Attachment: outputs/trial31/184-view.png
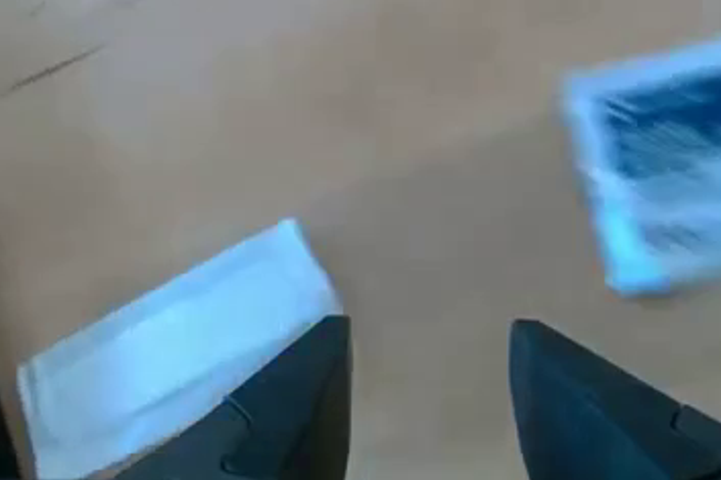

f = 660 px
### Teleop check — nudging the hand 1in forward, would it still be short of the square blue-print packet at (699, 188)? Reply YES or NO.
YES.

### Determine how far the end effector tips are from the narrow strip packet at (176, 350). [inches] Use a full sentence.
The narrow strip packet at (176, 350) is located 4.4in from the end effector's fingertips.

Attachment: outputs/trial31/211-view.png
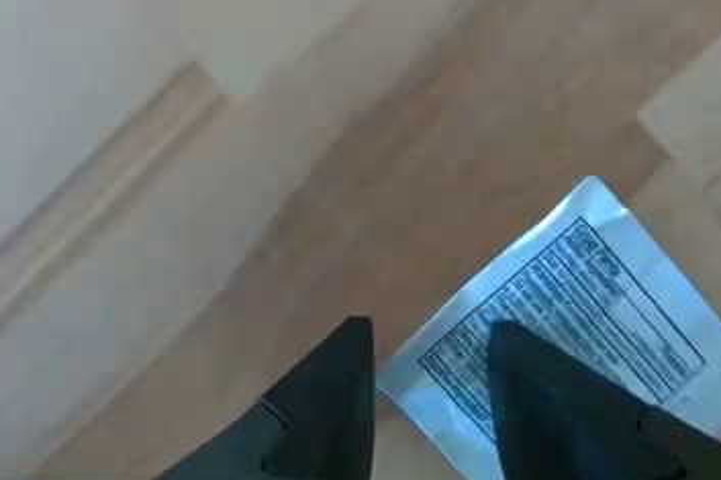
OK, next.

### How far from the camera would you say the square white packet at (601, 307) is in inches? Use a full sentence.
The distance between the lens and the square white packet at (601, 307) is 4.9in.

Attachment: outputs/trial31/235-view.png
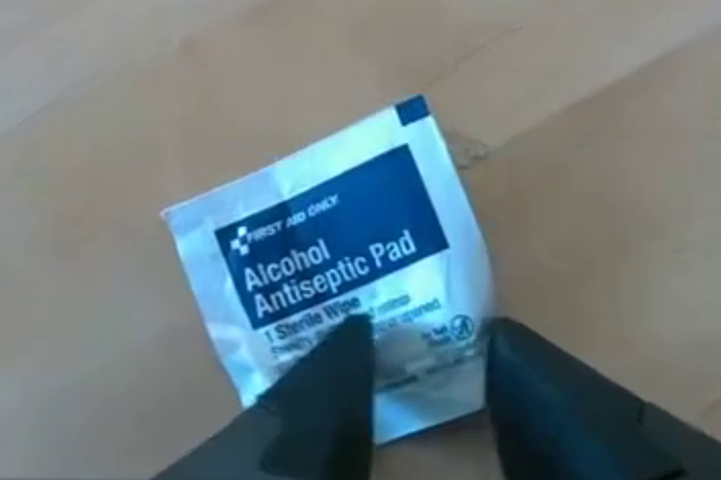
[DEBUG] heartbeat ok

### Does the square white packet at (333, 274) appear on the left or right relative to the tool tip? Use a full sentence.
Measured against the claw, the square white packet at (333, 274) lies left.

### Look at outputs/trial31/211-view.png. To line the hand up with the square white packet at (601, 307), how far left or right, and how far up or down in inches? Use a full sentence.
To point right at the square white packet at (601, 307), I need to shift 1.2in to the right and 0.0in up.

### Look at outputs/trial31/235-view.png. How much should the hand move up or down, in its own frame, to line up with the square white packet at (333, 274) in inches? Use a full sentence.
Aligning the fingers with the square white packet at (333, 274), as seen in the wrist camera, takes a vertical move of 0.5in up.

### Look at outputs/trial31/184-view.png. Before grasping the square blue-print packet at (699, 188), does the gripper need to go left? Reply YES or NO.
NO.

